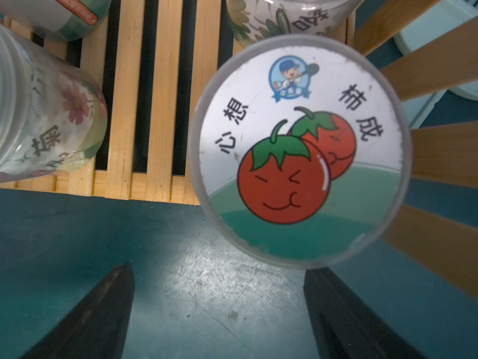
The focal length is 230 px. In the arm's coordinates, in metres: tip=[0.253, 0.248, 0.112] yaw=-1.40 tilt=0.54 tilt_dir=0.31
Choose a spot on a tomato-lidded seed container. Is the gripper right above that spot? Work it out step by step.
Tomato-lidded seed container: at (300, 154)
Spot straight below the gripper: (226, 221)
Error right in the picture ≈ 0.032 m
Error up in the picture ≈ 0.047 m
Picture right, in the arm's axes = (cos(yaw), sin(yaw)) = (cos(-1.40), sin(-1.40)) = (0.170, -0.985)
Picture up, in the arm's axes = (-sin(yaw), cos(yaw)) = (0.985, 0.170)
Move = error right × picture right + error up × picture up = 0.032 × (0.170, -0.985) + 0.047 × (0.985, 0.170) = (0.052, -0.024) m
Goal = tip + move = (0.253, 0.248) + (0.052, -0.024) = (0.305, 0.224) m
Length of the move = √(0.052² + (-0.024)²) = 0.057 m
Lined up (within 0.02 m)? 0.057 ≥ 0.02, so no
